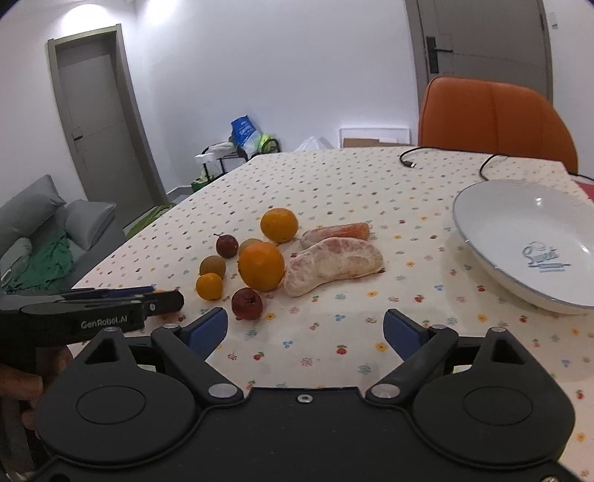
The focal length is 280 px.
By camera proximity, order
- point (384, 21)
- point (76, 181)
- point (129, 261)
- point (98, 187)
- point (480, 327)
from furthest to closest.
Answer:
point (98, 187) > point (76, 181) > point (384, 21) > point (129, 261) > point (480, 327)

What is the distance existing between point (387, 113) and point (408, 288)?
1.63 meters

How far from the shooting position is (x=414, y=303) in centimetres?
19.6

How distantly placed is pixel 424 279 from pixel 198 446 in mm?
212

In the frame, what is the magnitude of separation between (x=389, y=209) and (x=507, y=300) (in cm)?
17.9

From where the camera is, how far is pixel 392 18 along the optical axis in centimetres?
114.8

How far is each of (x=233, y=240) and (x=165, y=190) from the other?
9.118 feet

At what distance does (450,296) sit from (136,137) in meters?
2.90

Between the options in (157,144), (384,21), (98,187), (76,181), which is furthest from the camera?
(157,144)

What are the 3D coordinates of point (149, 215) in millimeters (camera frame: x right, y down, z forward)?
(-1552, -308, 2437)

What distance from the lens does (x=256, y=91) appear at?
69.63 inches

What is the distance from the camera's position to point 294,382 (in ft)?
0.52

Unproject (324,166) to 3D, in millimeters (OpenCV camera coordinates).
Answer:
(33, -144, 487)

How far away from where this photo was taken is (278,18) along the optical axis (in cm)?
137.9

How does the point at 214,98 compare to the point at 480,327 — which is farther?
the point at 214,98

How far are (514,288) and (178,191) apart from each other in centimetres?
300.0

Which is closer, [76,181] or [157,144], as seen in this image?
[76,181]

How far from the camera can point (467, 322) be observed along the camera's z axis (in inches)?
6.72

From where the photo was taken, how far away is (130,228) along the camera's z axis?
90.98 inches

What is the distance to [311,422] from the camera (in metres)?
0.05

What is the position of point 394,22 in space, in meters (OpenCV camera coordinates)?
(0.514, -1.302, 1.158)

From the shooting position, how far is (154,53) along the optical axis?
1.84m

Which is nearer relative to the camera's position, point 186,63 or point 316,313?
point 316,313
